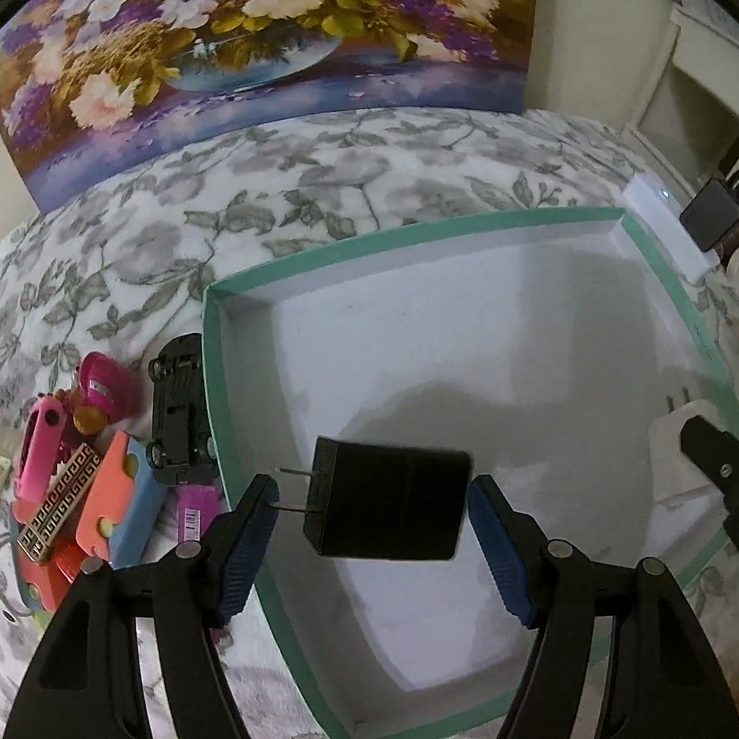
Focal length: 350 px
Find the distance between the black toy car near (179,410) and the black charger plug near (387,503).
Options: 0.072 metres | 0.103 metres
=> 0.103 metres
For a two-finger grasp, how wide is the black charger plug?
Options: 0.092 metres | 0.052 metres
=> 0.052 metres
